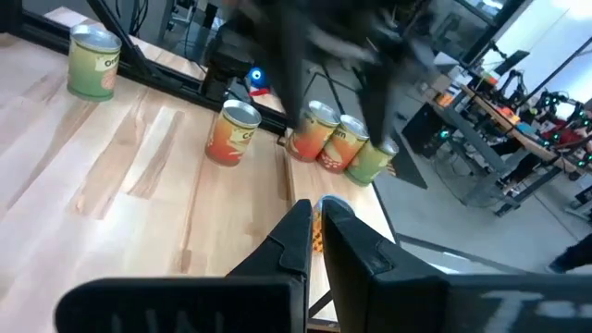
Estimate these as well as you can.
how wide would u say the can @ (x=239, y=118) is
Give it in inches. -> 2.5 inches
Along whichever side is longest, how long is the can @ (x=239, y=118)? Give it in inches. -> 4.5 inches
